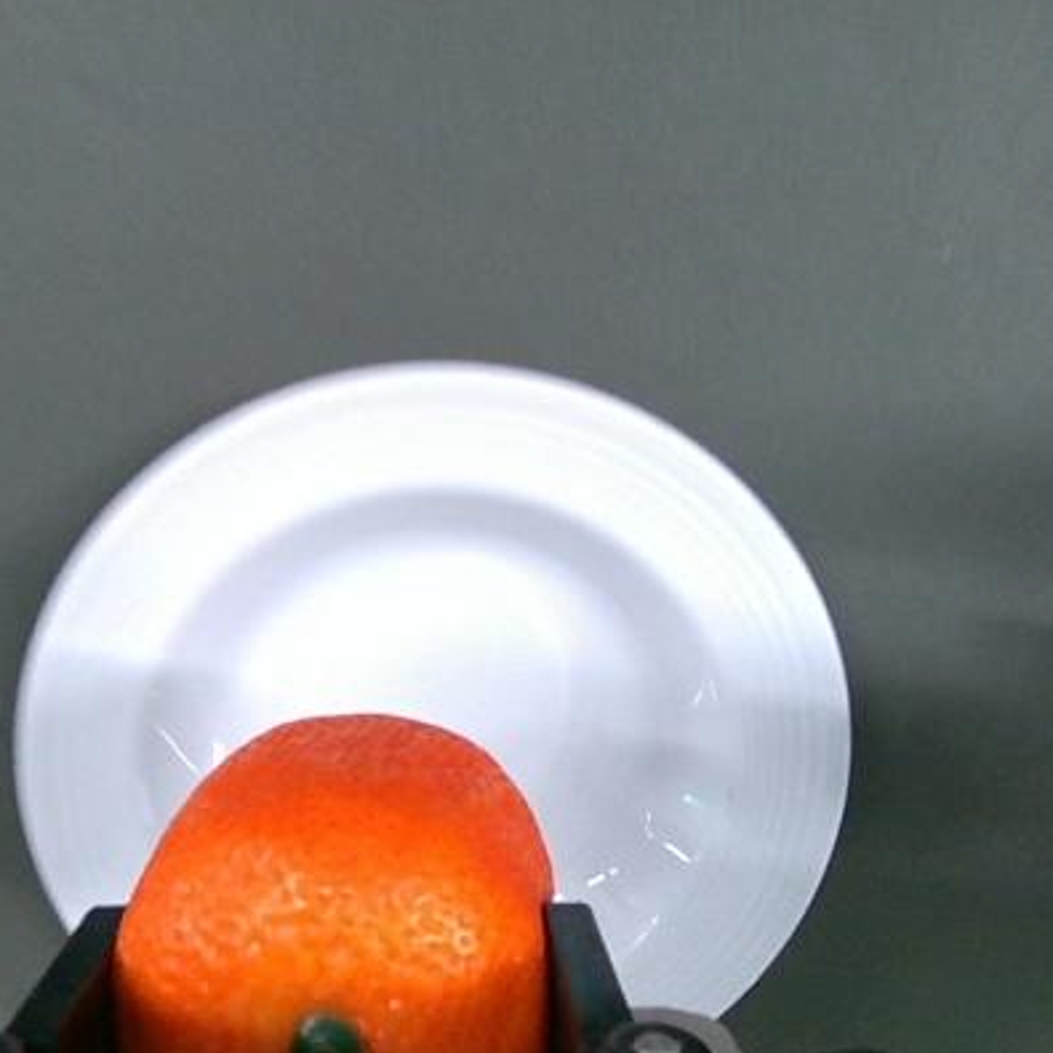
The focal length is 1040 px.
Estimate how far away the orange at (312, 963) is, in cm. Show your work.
Actual span ≈ 5.8 cm
Edge pixels: (113, 961), (547, 967)
Span in pixels = √((547 - 113)² + (967 - 961)²) = 434 px
Distance = focal length · actual span / span in pixels = 1040 · 5.8 / 434 = 13.9 cm
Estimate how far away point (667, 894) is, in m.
0.312
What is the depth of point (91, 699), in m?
0.276
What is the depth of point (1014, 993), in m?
0.345
